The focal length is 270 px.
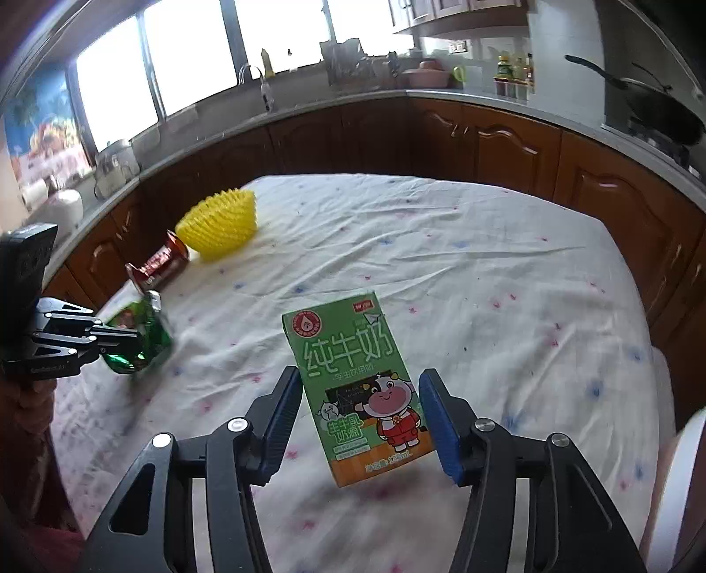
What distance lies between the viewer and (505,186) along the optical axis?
0.777m

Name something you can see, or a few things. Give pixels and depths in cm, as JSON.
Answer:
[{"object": "can", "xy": [156, 332], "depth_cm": 20.2}]

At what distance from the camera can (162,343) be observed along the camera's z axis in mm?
209

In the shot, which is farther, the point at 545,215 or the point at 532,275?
the point at 545,215

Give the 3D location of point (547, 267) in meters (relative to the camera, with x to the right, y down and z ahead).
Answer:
(0.177, -0.033, 0.210)

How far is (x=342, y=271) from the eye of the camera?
0.822 feet

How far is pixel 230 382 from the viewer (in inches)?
7.16

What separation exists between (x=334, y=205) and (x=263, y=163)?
100.5 cm

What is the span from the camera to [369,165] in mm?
1271

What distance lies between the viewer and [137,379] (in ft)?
0.632

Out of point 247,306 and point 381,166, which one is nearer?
point 247,306

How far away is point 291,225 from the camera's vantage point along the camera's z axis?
334 mm

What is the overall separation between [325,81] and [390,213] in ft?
5.100

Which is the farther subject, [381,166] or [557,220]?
[381,166]

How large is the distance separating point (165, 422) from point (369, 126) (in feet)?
4.596

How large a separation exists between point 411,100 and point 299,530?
1.501 m

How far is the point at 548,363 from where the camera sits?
0.151 metres

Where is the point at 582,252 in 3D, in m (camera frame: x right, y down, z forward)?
(0.236, -0.052, 0.211)
